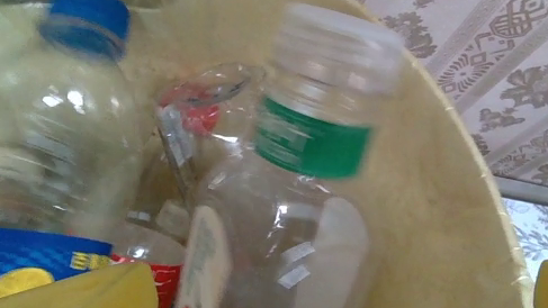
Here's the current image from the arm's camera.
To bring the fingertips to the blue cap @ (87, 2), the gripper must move 4.0 in to the left, 1.5 in up and 4.2 in forward.
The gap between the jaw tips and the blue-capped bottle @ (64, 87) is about 7.1 in.
